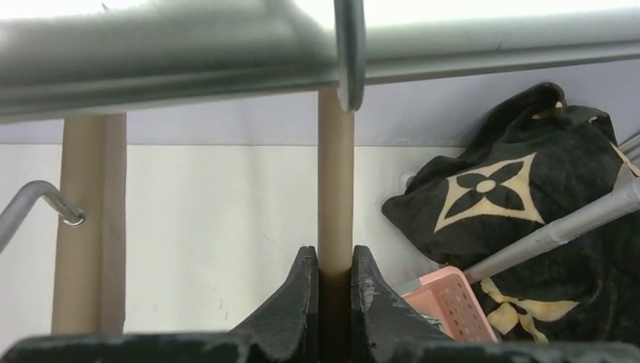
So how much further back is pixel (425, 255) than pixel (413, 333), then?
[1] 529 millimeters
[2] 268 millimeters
1
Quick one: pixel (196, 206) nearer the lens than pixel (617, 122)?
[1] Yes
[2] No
1
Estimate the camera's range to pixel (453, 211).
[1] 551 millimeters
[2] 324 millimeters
1
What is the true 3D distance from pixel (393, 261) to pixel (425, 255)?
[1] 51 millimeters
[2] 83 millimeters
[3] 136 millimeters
1
